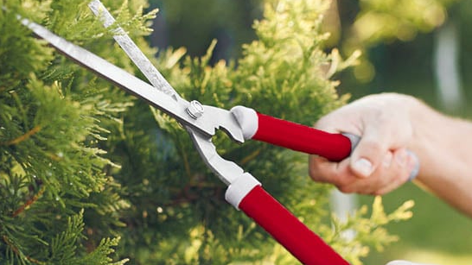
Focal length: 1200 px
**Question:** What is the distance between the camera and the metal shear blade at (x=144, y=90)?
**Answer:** Roughly 0.977 m.

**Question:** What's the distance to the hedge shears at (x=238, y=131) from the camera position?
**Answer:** 1.046 m or so.

